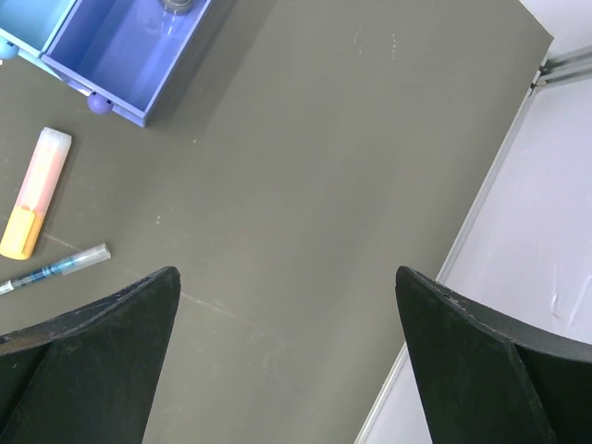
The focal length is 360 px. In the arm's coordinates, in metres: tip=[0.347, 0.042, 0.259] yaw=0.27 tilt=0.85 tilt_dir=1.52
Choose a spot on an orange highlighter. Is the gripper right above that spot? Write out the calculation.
Orange highlighter: at (21, 233)
Where the gripper would land: (209, 226)
Offset right in the image ~ -0.162 m
Offset up in the image ~ -0.001 m
Image right, in the arm's axes = (cos(yaw), sin(yaw)) = (cos(0.27), sin(0.27)) = (0.964, 0.267)
Image up, in the arm's axes = (-sin(yaw), cos(yaw)) = (-0.267, 0.964)
Move = offset right * image right + offset up * image up = -0.162 * (0.964, 0.267) + (-0.001) * (-0.267, 0.964) = (-0.156, -0.044) m
Target = tip + move = (0.347, 0.042) + (-0.156, -0.044) = (0.191, -0.002) m
Length of the move = sqrt((-0.156)**2 + (-0.044)**2) = 0.162 m
Lined up (within 0.02 m)? 0.162 >= 0.02, so no
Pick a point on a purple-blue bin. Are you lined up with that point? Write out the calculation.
Purple-blue bin: at (116, 50)
Where the gripper would land: (209, 226)
Offset right in the image ~ -0.085 m
Offset up in the image ~ 0.165 m
Image right, in the arm's axes = (cos(yaw), sin(yaw)) = (cos(0.27), sin(0.27)) = (0.964, 0.267)
Image up, in the arm's axes = (-sin(yaw), cos(yaw)) = (-0.267, 0.964)
Move = offset right * image right + offset up * image up = -0.085 * (0.964, 0.267) + 0.165 * (-0.267, 0.964) = (-0.126, 0.136) m
Target = tip + move = (0.347, 0.042) + (-0.126, 0.136) = (0.221, 0.178) m
Length of the move = sqrt((-0.126)**2 + 0.136**2) = 0.185 m
Lined up (within 0.02 m)? 0.185 >= 0.02, so no
